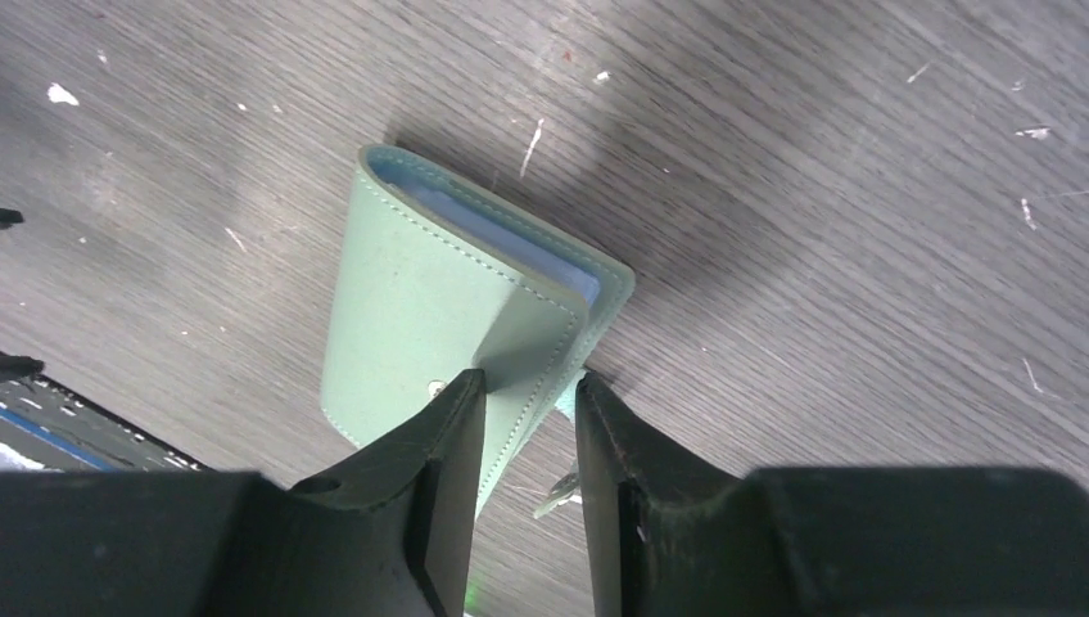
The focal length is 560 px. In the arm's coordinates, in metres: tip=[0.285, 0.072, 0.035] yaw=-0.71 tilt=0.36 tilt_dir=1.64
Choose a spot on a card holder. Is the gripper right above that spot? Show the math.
Card holder: at (474, 289)
Spot straight below the gripper: (526, 382)
Gap right in the image ≈ -0.012 m
Gap up in the image ≈ 0.028 m
Image right, in the arm's axes = (cos(yaw), sin(yaw)) = (cos(-0.71), sin(-0.71)) = (0.758, -0.652)
Image up, in the arm's axes = (-sin(yaw), cos(yaw)) = (0.652, 0.758)
Move = gap right * image right + gap up * image up = -0.012 * (0.758, -0.652) + 0.028 * (0.652, 0.758) = (0.009, 0.029) m
New position = tip + move = (0.285, 0.072) + (0.009, 0.029) = (0.294, 0.101) m
Distance to move = sqrt(0.009^2 + 0.029^2) = 0.030 m
Lined up (within 0.02 m)? 0.030 >= 0.02, so no
